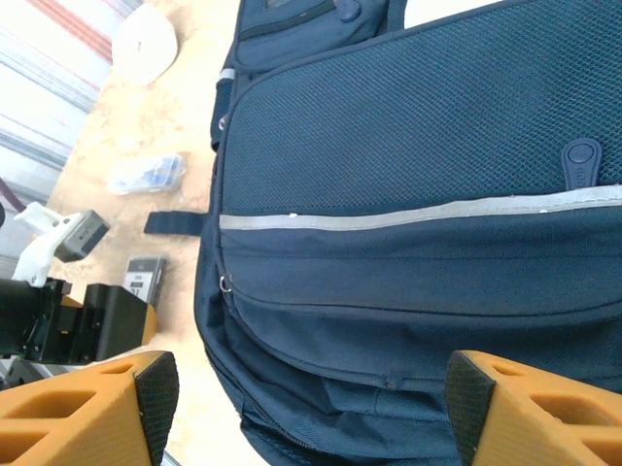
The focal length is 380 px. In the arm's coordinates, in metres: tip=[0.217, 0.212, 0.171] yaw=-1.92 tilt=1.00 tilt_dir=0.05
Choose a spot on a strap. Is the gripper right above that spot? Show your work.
Strap: pixel (173, 222)
Going straight down, the gripper lands at: (419, 383)
Error right in the picture ≈ -0.254 m
Error up in the picture ≈ 0.160 m
Picture right, in the arm's axes = (cos(yaw), sin(yaw)) = (cos(-1.92), sin(-1.92)) = (-0.342, -0.940)
Picture up, in the arm's axes = (-sin(yaw), cos(yaw)) = (0.940, -0.342)
Move = error right × picture right + error up × picture up = -0.254 × (-0.342, -0.940) + 0.160 × (0.940, -0.342) = (0.237, 0.184) m
Target = tip + move = (0.217, 0.212) + (0.237, 0.184) = (0.454, 0.396) m
Length of the move = √(0.237² + 0.184²) = 0.300 m
Lined up (within 0.02 m)? 0.300 ≥ 0.02, so no
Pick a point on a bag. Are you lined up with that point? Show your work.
Bag: pixel (398, 218)
Going straight down, the gripper lands at: (419, 383)
Error right in the picture ≈ 0.002 m
Error up in the picture ≈ 0.072 m
Picture right, in the arm's axes = (cos(yaw), sin(yaw)) = (cos(-1.92), sin(-1.92)) = (-0.342, -0.940)
Picture up, in the arm's axes = (-sin(yaw), cos(yaw)) = (0.940, -0.342)
Move = error right × picture right + error up × picture up = 0.002 × (-0.342, -0.940) + 0.072 × (0.940, -0.342) = (0.067, -0.027) m
Target = tip + move = (0.217, 0.212) + (0.067, -0.027) = (0.284, 0.185) m
Length of the move = √(0.067² + (-0.027)²) = 0.072 m
Lined up (within 0.02 m)? 0.072 ≥ 0.02, so no
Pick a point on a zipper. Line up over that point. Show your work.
Zipper: pixel (275, 24)
Going straight down, the gripper lands at: (419, 383)
Error right in the picture ≈ -0.075 m
Error up in the picture ≈ 0.249 m
Picture right, in the arm's axes = (cos(yaw), sin(yaw)) = (cos(-1.92), sin(-1.92)) = (-0.342, -0.940)
Picture up, in the arm's axes = (-sin(yaw), cos(yaw)) = (0.940, -0.342)
Move = error right × picture right + error up × picture up = -0.075 × (-0.342, -0.940) + 0.249 × (0.940, -0.342) = (0.260, -0.015) m
Target = tip + move = (0.217, 0.212) + (0.260, -0.015) = (0.477, 0.197) m
Length of the move = √(0.260² + (-0.015)²) = 0.260 m
Lined up before the move (within 0.02 m)? 0.260 ≥ 0.02, so no
